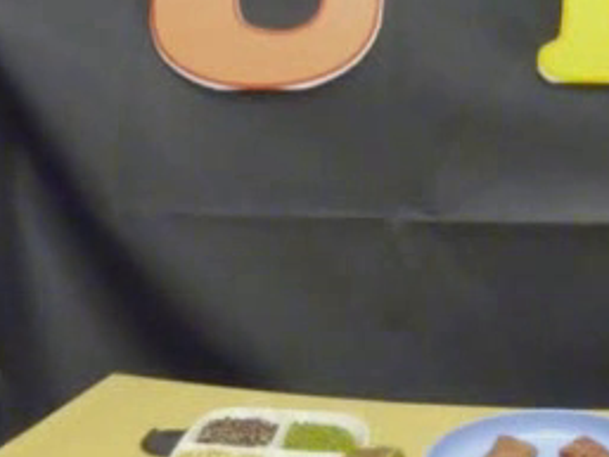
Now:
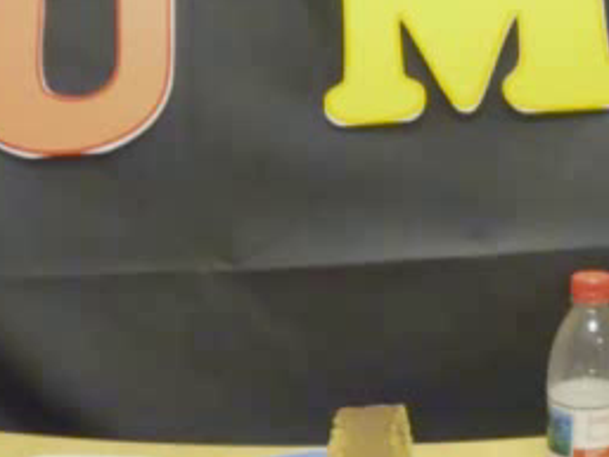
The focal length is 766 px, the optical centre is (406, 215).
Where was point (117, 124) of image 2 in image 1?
[318, 61]
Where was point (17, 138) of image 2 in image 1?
[208, 69]
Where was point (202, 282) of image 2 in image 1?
[400, 234]
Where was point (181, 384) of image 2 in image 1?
[363, 339]
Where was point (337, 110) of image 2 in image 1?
[550, 66]
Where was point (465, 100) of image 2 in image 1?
out of view
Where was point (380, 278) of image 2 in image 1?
[585, 240]
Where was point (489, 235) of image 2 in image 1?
out of view
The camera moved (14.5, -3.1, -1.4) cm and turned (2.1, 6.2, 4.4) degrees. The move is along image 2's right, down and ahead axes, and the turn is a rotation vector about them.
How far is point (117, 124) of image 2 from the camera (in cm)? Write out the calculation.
Same point in image 1: (318, 61)
Lens distortion: too large to triangulate
Depth ≈ 86.9 cm
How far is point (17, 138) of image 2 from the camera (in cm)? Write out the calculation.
Same point in image 1: (208, 69)
Lens distortion: too large to triangulate
Depth ≈ 86.1 cm
